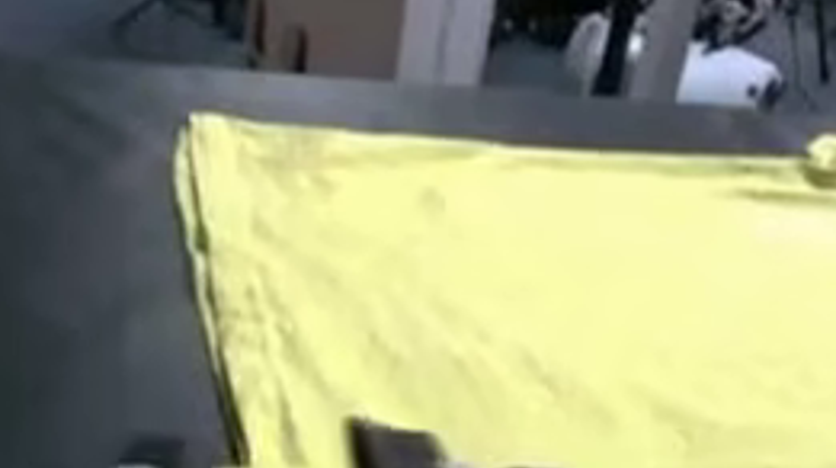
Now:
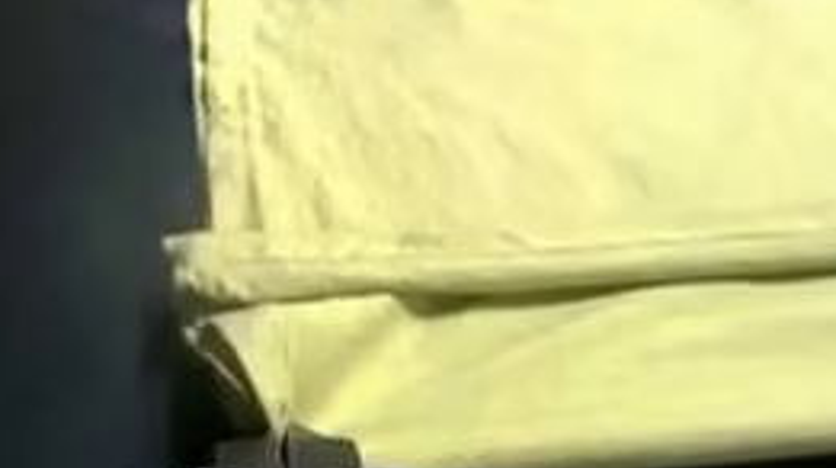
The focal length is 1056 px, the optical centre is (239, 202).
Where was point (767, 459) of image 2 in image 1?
out of view
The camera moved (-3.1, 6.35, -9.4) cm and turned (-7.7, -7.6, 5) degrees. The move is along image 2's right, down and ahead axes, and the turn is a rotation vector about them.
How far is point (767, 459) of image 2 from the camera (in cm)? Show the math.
Match in image 1: out of view, so can't triangulate
Depth ~ 23.6 cm
